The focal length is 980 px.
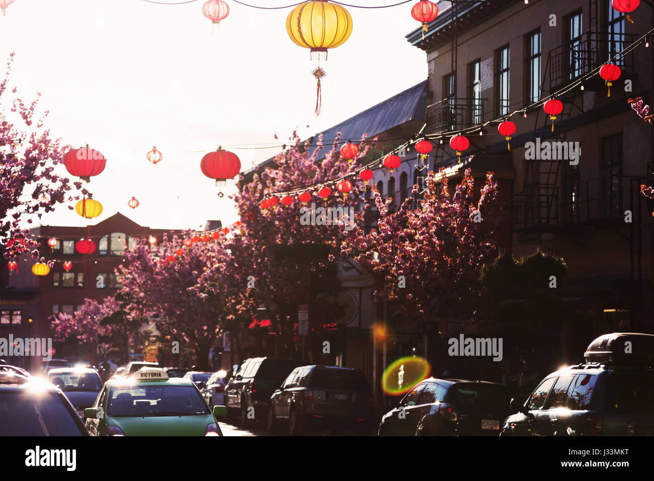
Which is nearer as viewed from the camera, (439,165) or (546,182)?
(546,182)

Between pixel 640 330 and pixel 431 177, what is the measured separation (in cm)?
833

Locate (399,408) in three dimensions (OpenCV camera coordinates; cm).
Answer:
(144, 332, 1934)

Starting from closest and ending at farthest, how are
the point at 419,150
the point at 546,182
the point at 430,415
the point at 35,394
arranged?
1. the point at 35,394
2. the point at 430,415
3. the point at 419,150
4. the point at 546,182

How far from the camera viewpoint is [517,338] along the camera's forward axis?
2342 centimetres

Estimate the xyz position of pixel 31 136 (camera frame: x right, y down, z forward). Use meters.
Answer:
(-8.32, -2.94, 27.56)

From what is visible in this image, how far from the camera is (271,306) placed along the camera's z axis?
38344 mm

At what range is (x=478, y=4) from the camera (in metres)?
32.8

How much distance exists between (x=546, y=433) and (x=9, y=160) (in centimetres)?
1880

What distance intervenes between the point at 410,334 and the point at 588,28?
14.4 metres

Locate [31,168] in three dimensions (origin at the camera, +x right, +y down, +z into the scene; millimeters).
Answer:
(-8258, -2003, 27359)

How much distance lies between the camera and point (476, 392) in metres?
17.6

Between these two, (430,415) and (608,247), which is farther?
(608,247)

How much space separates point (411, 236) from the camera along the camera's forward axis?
27938 millimetres

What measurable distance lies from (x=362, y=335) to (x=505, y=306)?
20346mm

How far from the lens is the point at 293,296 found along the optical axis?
3803 centimetres

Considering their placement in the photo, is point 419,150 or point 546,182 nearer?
point 419,150

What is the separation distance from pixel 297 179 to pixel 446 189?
40.8 feet

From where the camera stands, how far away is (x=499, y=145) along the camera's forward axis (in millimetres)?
31547

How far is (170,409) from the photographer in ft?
48.4

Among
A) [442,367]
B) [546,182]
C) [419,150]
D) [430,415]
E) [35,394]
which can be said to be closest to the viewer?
[35,394]

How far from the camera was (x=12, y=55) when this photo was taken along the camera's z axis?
27234mm

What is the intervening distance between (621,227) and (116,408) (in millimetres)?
14476
